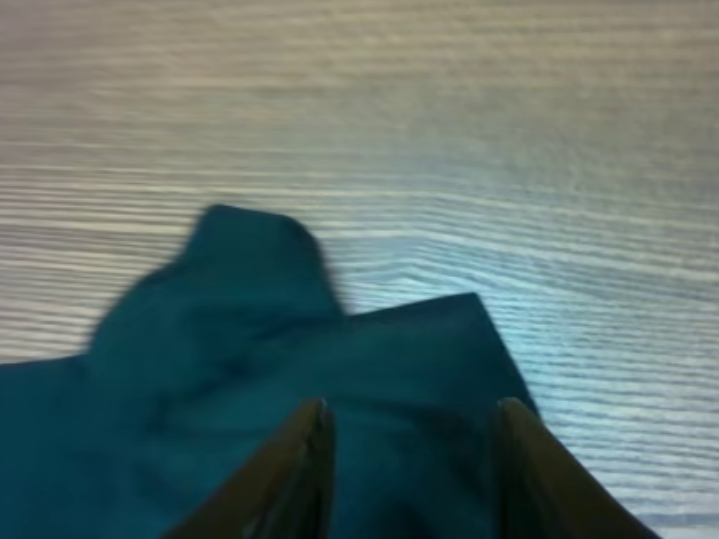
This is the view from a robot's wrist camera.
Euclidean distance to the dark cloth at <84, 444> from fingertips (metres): 0.206
